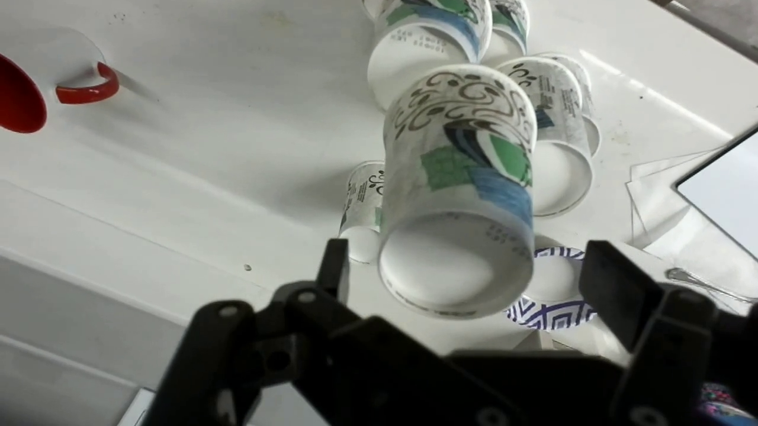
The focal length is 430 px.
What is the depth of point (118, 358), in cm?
56.3
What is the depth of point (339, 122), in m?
0.51
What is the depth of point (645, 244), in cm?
55.2
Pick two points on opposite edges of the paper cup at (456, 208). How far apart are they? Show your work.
True span ≈ 13.2 cm
Edges: (454, 318), (459, 65)
Span in the image = √((459 − 454)² + (318 − 65)²) = 253 px
